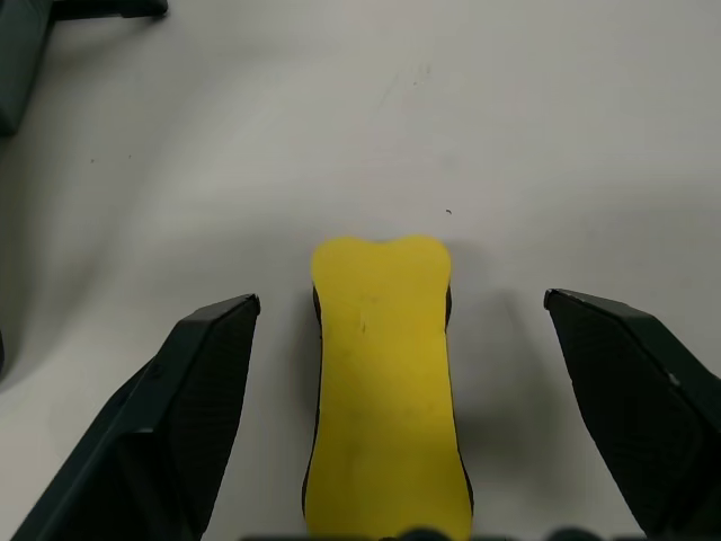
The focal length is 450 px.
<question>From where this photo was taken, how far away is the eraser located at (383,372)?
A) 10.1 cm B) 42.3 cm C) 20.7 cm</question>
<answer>A) 10.1 cm</answer>
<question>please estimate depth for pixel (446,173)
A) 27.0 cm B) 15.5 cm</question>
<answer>B) 15.5 cm</answer>
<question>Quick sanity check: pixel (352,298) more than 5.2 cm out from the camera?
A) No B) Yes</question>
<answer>B) Yes</answer>
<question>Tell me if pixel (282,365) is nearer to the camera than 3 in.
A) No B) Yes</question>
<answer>A) No</answer>
